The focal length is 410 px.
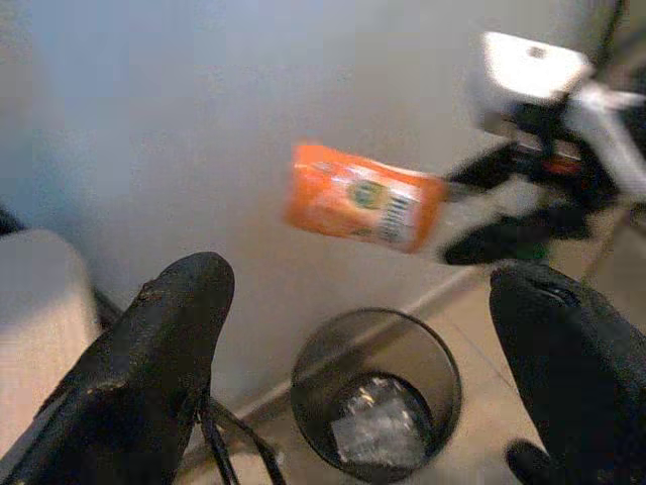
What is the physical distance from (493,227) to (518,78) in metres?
0.080

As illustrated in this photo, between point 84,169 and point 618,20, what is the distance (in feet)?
2.252

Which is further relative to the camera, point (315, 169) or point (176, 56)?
point (176, 56)

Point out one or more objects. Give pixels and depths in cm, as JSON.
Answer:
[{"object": "bin", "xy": [303, 376], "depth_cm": 72.5}, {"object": "bottle", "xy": [363, 198], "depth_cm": 24.1}]

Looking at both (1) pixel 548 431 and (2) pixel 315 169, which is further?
(2) pixel 315 169

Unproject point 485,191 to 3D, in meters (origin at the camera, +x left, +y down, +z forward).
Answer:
(-0.097, -0.031, 0.251)

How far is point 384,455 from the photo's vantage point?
2.444 feet

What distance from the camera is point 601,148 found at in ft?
0.578

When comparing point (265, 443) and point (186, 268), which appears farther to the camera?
point (265, 443)

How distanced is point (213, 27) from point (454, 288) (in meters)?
0.713

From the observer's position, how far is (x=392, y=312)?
73.6cm

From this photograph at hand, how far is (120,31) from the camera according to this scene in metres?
0.283

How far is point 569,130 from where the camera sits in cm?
18.6

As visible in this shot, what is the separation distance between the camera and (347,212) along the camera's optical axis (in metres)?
0.244

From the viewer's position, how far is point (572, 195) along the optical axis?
0.200 meters

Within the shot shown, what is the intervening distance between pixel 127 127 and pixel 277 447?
67.1 cm

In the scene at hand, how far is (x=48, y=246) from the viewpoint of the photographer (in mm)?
278

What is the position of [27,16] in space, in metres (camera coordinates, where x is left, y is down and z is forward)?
(0.183, -0.139, 0.252)
